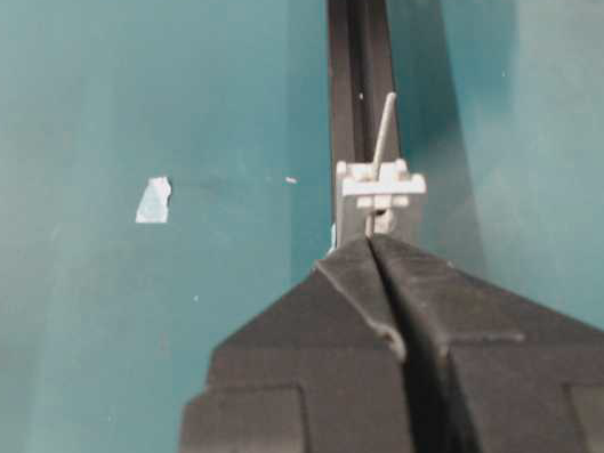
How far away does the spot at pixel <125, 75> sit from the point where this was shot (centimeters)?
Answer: ~28.3 centimetres
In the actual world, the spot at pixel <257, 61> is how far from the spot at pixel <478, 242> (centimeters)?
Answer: ~11.1 centimetres
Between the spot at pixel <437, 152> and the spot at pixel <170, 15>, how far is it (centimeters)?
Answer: ~12.5 centimetres
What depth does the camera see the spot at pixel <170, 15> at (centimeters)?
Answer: ~30.1 centimetres
